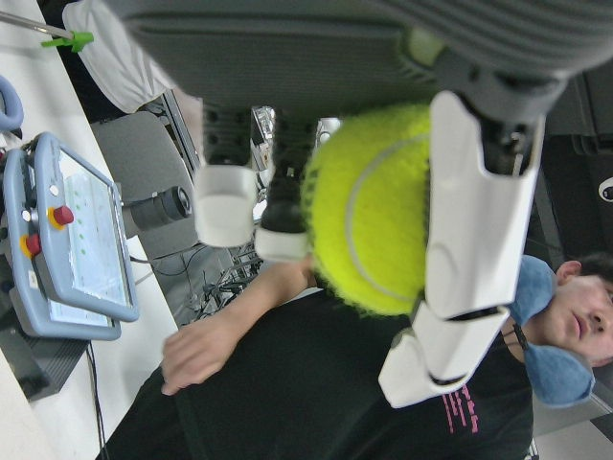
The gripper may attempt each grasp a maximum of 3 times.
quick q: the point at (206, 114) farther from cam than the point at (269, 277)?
no
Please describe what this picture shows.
A robotic hand with white and black fingers holds a tennis ball in front of a person in a black shirt, with tablet-like control devices on a white table nearby.
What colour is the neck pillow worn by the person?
Blue
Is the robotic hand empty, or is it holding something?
The robotic hand is holding a tennis ball.
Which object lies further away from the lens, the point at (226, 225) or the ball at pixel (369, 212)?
the point at (226, 225)
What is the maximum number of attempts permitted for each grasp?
A maximum of 3 attempts is permitted for each grasp.
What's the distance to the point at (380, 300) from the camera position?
11.6 centimeters
